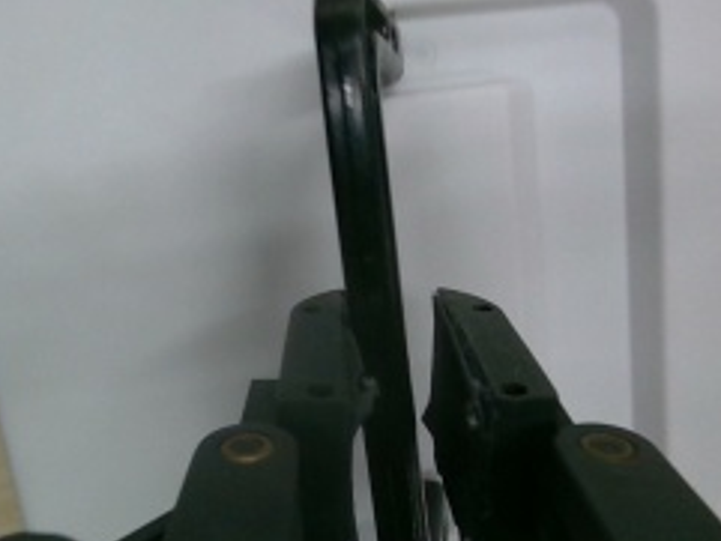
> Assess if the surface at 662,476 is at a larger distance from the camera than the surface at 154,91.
no
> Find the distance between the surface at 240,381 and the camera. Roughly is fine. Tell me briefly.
About 15cm.
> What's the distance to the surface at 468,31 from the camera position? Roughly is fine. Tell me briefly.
Depth: 15cm.
